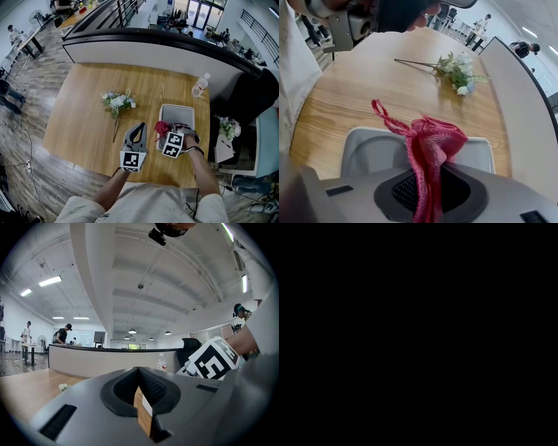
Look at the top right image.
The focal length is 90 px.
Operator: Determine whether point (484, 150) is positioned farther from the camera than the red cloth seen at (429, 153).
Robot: Yes.
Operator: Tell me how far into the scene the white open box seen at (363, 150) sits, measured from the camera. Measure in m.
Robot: Roughly 0.098 meters.
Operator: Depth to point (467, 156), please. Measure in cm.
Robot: Roughly 12.9 centimeters.
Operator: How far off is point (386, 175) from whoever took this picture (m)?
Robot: Roughly 0.067 meters.
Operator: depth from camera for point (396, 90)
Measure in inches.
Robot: Roughly 9.9 inches.
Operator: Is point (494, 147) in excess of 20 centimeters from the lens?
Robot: Yes.
